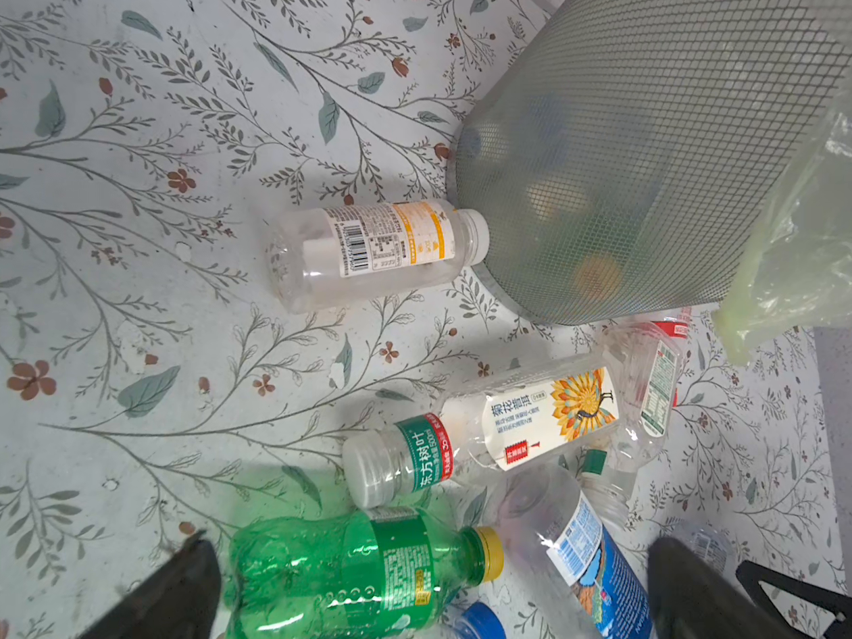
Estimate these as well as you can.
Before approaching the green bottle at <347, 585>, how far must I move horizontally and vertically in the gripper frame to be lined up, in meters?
It's 0.044 m left and 0.130 m down.

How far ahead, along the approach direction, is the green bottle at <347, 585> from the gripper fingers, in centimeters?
Approx. 8.3 cm.

